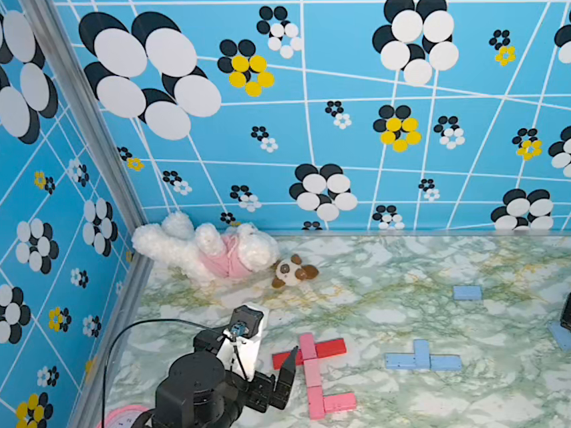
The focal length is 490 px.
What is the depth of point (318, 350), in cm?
99.9
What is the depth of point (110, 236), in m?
1.132
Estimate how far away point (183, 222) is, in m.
1.169
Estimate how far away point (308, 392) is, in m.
0.944
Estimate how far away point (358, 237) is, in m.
1.224
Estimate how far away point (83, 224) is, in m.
1.021
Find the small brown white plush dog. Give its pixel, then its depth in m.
(294, 270), 1.111 m
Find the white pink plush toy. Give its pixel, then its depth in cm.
(180, 250), 106.5 cm
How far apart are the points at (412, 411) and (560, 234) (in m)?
0.654
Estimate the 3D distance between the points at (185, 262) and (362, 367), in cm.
44.7
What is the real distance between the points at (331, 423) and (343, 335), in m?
0.195
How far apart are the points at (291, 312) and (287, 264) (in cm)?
11.5
